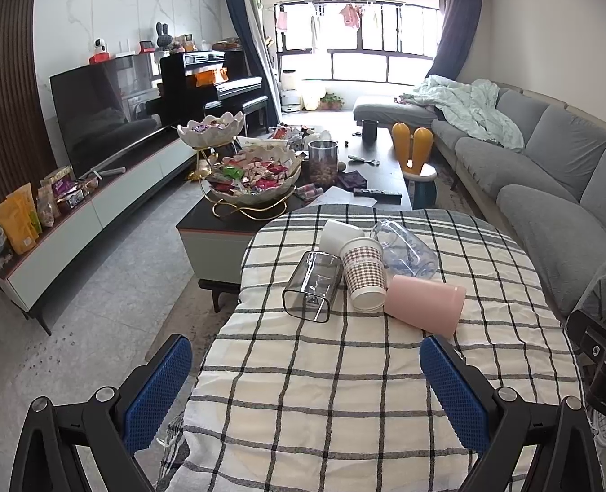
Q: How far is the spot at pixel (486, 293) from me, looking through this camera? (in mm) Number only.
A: 395
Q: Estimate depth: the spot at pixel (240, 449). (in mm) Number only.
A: 236
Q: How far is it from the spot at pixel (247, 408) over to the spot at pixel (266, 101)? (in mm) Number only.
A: 3366
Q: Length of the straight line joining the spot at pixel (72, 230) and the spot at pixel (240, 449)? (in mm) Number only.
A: 1397
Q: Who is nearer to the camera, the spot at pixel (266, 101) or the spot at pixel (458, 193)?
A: spot at pixel (458, 193)
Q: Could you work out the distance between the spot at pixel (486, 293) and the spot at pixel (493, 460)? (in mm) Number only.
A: 452
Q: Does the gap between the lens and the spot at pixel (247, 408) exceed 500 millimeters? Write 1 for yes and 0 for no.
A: 0
